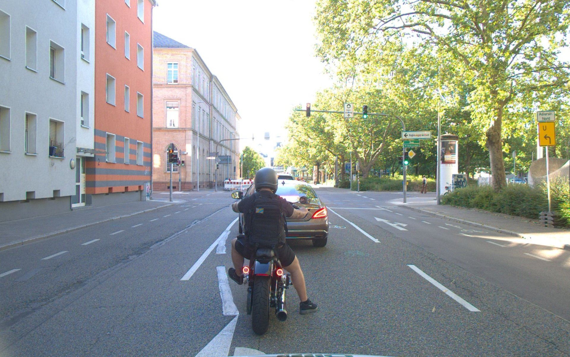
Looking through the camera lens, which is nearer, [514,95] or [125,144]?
[514,95]

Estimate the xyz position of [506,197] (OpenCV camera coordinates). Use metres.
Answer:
(8.52, 0.82, 18.83)

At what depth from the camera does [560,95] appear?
23.7m

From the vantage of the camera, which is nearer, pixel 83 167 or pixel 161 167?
pixel 83 167

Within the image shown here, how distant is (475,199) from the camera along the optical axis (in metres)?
21.8

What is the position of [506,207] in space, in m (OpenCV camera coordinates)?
(8.50, 1.20, 18.80)

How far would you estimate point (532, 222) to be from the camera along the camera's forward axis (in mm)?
16271

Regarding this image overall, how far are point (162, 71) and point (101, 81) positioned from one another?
2670cm

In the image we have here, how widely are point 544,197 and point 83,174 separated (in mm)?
18635

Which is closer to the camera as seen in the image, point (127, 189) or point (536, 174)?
point (536, 174)

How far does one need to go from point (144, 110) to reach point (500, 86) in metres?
20.1

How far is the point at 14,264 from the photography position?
888 centimetres

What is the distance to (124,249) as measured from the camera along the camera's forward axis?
1041 cm

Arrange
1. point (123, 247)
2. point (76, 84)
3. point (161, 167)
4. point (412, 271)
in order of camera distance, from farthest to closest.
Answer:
point (161, 167) → point (76, 84) → point (123, 247) → point (412, 271)

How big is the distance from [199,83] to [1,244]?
4444cm

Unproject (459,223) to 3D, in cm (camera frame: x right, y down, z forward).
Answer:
(620, 165, 1747)

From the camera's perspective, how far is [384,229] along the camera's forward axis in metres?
14.6

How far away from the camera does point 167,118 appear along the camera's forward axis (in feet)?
159

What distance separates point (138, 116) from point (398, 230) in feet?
63.1

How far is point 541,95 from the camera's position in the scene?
23.0 m

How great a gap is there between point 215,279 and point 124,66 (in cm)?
2125

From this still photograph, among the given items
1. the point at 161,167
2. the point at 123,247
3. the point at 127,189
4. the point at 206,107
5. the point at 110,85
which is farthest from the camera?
the point at 206,107

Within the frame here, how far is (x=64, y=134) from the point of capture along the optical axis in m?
18.7
